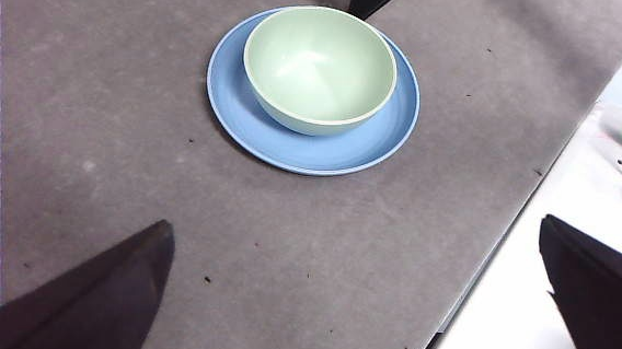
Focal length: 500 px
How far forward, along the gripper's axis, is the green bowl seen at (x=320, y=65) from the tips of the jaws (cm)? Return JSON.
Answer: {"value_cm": 38.4}
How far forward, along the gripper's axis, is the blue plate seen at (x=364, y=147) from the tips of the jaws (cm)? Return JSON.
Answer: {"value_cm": 31.2}
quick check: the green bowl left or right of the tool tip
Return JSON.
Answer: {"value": "left"}
